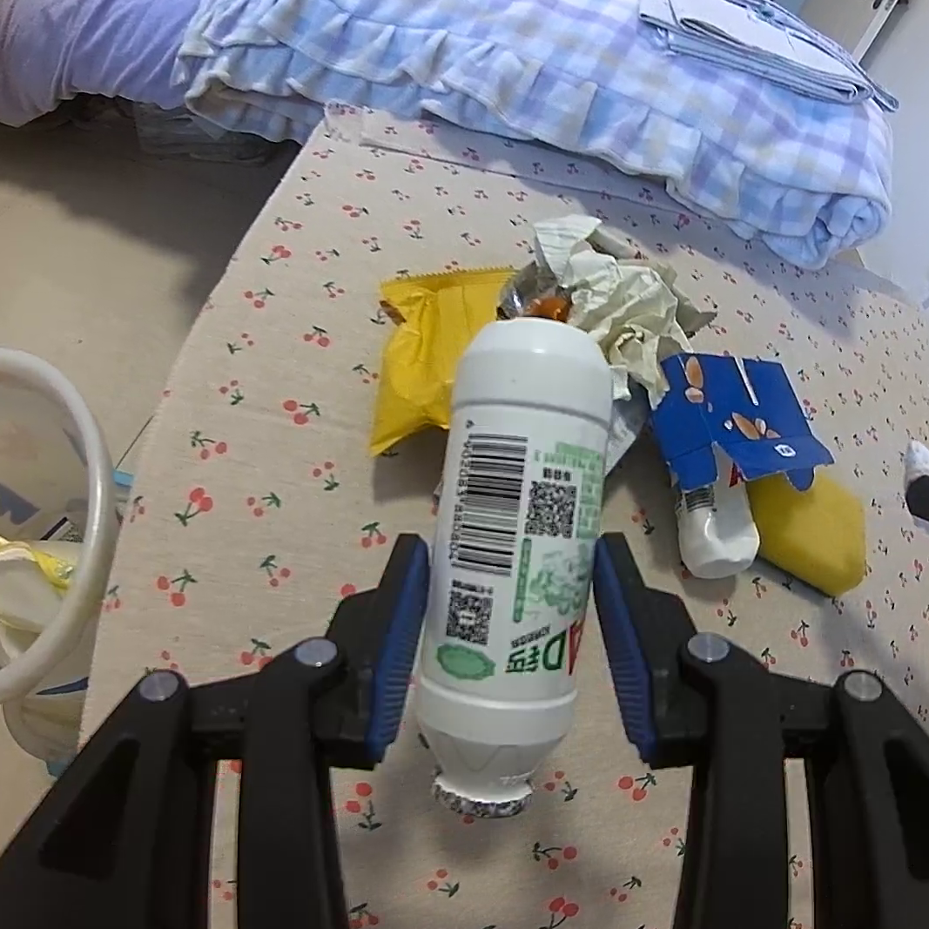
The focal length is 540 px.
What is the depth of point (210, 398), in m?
0.221
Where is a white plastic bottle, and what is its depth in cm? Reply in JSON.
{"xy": [533, 388], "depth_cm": 11.2}
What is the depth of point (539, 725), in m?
0.099
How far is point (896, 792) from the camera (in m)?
0.045
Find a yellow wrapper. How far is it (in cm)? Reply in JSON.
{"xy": [441, 309], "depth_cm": 26.3}
